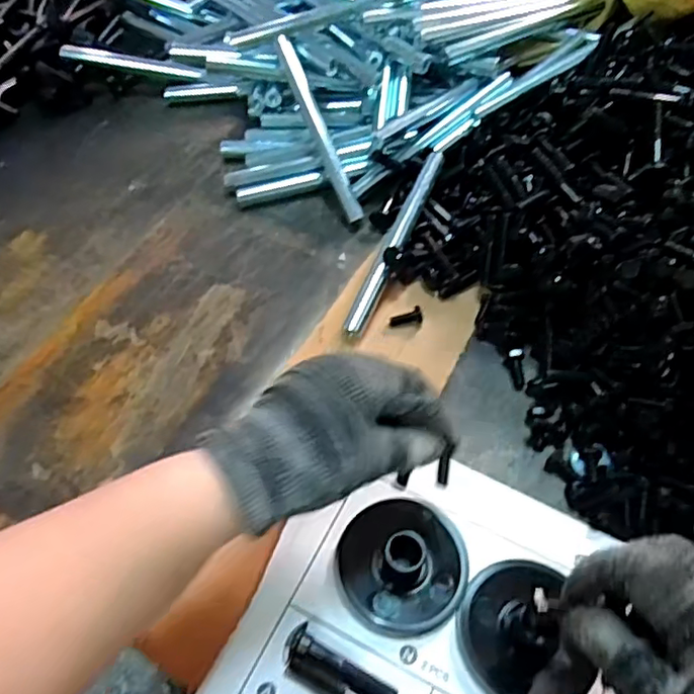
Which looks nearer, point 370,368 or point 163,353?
point 370,368

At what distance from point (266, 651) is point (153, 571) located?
111mm

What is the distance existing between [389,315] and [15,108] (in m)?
0.469

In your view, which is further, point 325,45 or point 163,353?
point 325,45

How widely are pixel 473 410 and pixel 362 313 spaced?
0.106 m

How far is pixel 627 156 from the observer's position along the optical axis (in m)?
0.449

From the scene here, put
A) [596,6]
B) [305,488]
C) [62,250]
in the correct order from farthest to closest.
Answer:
[596,6], [62,250], [305,488]

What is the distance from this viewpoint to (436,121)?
535 mm

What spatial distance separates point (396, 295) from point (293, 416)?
228 millimetres

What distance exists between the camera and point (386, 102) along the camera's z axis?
1.770 feet

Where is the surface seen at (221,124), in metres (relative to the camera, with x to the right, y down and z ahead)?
(-0.126, -0.222, 0.612)

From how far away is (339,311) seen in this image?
462 mm

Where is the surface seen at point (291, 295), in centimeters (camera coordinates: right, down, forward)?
(-4.3, -4.0, 47.8)

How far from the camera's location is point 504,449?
1.302ft

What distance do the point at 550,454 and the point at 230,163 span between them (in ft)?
1.277

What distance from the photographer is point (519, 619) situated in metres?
0.325

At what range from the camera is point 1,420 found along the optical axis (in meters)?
0.423

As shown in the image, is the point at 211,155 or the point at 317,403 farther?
the point at 211,155

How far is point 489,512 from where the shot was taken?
1.170 ft

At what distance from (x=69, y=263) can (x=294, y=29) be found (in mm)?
286

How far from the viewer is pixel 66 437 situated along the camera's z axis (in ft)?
1.352

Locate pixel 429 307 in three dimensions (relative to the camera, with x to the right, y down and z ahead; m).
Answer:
(0.063, -0.030, 0.467)

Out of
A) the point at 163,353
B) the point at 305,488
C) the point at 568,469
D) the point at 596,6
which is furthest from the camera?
the point at 596,6
